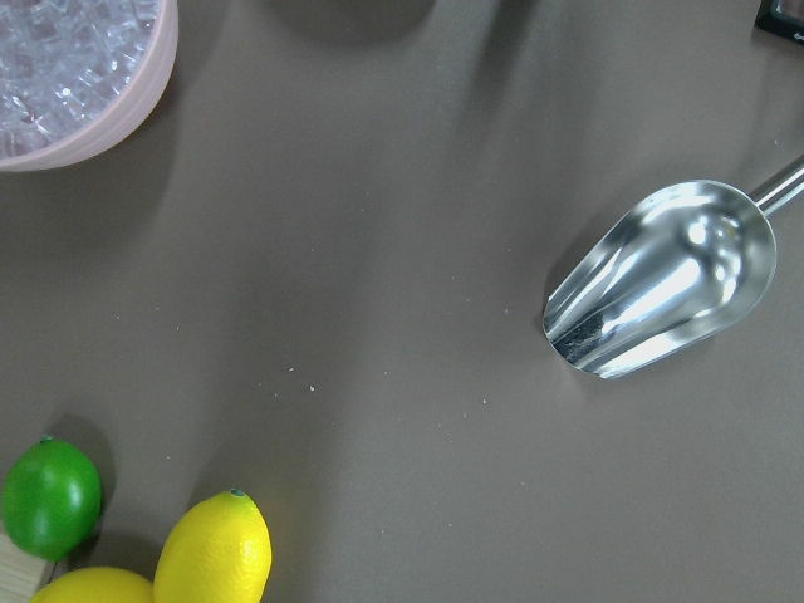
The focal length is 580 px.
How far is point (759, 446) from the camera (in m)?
0.399
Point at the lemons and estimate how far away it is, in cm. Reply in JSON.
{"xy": [212, 554], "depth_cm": 34.3}
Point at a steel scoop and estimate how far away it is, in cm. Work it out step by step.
Position in the image: (666, 294)
Opposite edges: (649, 196), (717, 332)
Size in the image = sqrt((717 - 649)^2 + (332 - 196)^2) = 152 px
Physical size: about 9.9 cm
Distance = focal length * physical size / size in the image = 580 * 9.9 / 152 = 37.8 cm
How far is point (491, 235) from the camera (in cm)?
40.0
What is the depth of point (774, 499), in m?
0.398
